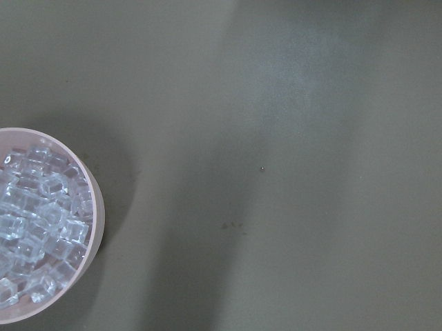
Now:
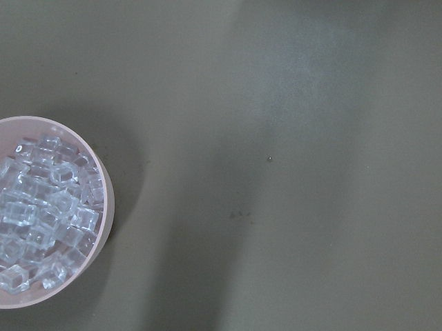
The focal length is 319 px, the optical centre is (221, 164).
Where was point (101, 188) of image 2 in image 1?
[90, 200]
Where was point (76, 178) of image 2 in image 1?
[66, 190]
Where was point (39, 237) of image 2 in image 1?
[27, 250]
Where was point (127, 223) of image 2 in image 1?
[118, 234]
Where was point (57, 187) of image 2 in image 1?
[46, 198]
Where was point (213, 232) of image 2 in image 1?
[205, 243]
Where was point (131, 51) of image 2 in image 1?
[123, 59]
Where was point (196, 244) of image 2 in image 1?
[188, 255]
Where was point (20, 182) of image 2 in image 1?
[8, 194]
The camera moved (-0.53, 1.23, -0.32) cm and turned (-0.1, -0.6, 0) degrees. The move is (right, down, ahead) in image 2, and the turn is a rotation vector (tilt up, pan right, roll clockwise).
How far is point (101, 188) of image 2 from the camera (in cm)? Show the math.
Same point in image 1: (90, 200)
Lens distortion: small
Without the rotation = (90, 200) rotated by (0.1, 0.6, 0) degrees = (94, 199)
Shift in y = 199 - 188 = 11 px
Pixels from centre = 199 - 164 = 35 px
Depth = (focal length · move down - pixels from centre · move ahead) / shift = (319 · 1.23 - 35 · (-0.32)) / 11 = (392.37 - (-11.2)) / 11 = 403.57 / 11 = 36.7 cm
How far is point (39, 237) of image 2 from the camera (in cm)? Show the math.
Same point in image 1: (27, 250)
Lens distortion: small
Without the rotation = (27, 250) rotated by (0.1, 0.6, 0) degrees = (32, 249)
Shift in y = 249 - 237 = 12 px
Pixels from centre = 249 - 164 = 85 px
Depth = (focal length · move down - pixels from centre · move ahead) / shift = (319 · 1.23 - 85 · (-0.32)) / 12 = (392.37 - (-27.2)) / 12 = 419.57 / 12 = 35.0 cm
